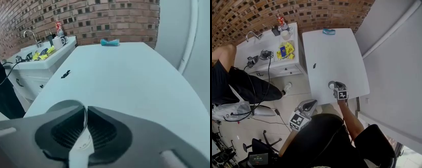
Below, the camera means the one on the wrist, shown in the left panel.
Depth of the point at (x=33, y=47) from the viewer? Along the camera's viewing axis, the point at (x=33, y=47) is 641 mm out.
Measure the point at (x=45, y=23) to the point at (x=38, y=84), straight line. Measured in 3D, the distance from the point at (x=45, y=23) to the point at (x=38, y=84) is 675 mm.
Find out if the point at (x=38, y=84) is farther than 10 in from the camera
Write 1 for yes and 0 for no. 1
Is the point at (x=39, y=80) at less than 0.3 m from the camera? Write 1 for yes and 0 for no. 0
